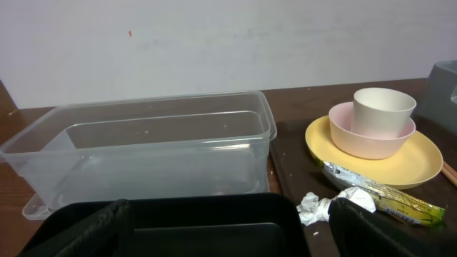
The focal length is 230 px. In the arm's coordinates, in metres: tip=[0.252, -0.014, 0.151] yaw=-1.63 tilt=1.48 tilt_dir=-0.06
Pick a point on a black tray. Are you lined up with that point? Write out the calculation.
Black tray: at (245, 225)
Going straight down, the gripper lands: below the picture
Error right in the picture ≈ 0.011 m
Error up in the picture ≈ 0.107 m
Picture right, in the arm's axes = (cos(yaw), sin(yaw)) = (cos(-1.63), sin(-1.63)) = (-0.059, -0.998)
Picture up, in the arm's axes = (-sin(yaw), cos(yaw)) = (0.998, -0.059)
Move = error right * picture right + error up * picture up = 0.011 * (-0.059, -0.998) + 0.107 * (0.998, -0.059) = (0.106, -0.017) m
New position = tip + move = (0.252, -0.014) + (0.106, -0.017) = (0.358, -0.031) m
Distance to move = sqrt(0.106^2 + (-0.017)^2) = 0.107 m
Lined up (within 0.02 m)? 0.107 >= 0.02, so no
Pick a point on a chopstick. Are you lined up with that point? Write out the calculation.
Chopstick: at (445, 170)
Going straight down, the gripper lands: below the picture
Error right in the picture ≈ 0.289 m
Error up in the picture ≈ 0.175 m
Picture right, in the arm's axes = (cos(yaw), sin(yaw)) = (cos(-1.63), sin(-1.63)) = (-0.059, -0.998)
Picture up, in the arm's axes = (-sin(yaw), cos(yaw)) = (0.998, -0.059)
Move = error right * picture right + error up * picture up = 0.289 * (-0.059, -0.998) + 0.175 * (0.998, -0.059) = (0.158, -0.299) m
New position = tip + move = (0.252, -0.014) + (0.158, -0.299) = (0.410, -0.313) m
Distance to move = sqrt(0.158^2 + (-0.299)^2) = 0.338 m
Lined up (within 0.02 m)? 0.338 >= 0.02, so no
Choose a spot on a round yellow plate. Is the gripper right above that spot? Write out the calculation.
Round yellow plate: at (403, 170)
Going straight down, the gripper lands: below the picture
Error right in the picture ≈ 0.236 m
Error up in the picture ≈ 0.179 m
Picture right, in the arm's axes = (cos(yaw), sin(yaw)) = (cos(-1.63), sin(-1.63)) = (-0.059, -0.998)
Picture up, in the arm's axes = (-sin(yaw), cos(yaw)) = (0.998, -0.059)
Move = error right * picture right + error up * picture up = 0.236 * (-0.059, -0.998) + 0.179 * (0.998, -0.059) = (0.165, -0.246) m
New position = tip + move = (0.252, -0.014) + (0.165, -0.246) = (0.417, -0.260) m
Distance to move = sqrt(0.165^2 + (-0.246)^2) = 0.296 m
Lined up (within 0.02 m)? 0.296 >= 0.02, so no
